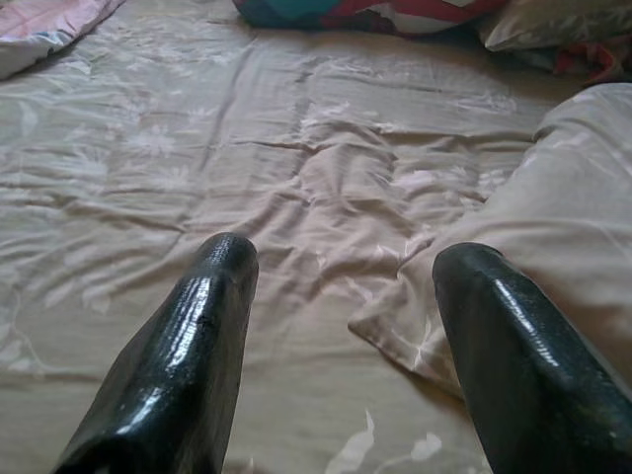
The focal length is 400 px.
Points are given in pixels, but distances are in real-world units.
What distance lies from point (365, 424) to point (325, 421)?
37 millimetres

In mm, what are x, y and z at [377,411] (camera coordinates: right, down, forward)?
(55, 162, 372)

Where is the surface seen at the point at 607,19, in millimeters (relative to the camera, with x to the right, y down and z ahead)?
(614, -466, 842)

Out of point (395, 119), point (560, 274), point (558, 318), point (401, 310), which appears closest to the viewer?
point (558, 318)

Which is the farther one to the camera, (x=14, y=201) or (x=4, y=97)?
(x=4, y=97)

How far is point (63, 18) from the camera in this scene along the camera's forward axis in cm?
86.1

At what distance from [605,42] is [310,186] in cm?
80.0

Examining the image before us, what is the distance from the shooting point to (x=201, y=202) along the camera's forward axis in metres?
0.556

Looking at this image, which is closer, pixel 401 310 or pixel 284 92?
pixel 401 310

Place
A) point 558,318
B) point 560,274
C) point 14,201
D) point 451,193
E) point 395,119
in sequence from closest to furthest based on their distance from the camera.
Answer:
point 558,318 < point 560,274 < point 14,201 < point 451,193 < point 395,119

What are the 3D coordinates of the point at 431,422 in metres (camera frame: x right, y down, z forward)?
(0.104, 0.171, 0.369)

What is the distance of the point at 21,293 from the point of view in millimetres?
426

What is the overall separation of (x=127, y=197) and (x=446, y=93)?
0.663m

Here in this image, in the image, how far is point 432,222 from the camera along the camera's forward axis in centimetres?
57.0

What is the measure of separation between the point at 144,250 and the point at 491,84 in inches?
31.77

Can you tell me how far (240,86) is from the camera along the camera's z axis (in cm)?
80.0

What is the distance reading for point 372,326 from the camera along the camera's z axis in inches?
16.73

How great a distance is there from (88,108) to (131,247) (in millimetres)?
366

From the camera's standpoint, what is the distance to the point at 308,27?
3.355 ft

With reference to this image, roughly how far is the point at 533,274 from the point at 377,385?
0.594ft

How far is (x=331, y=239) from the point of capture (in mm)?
526

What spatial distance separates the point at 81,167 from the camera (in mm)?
584

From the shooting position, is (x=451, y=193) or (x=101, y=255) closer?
(x=101, y=255)
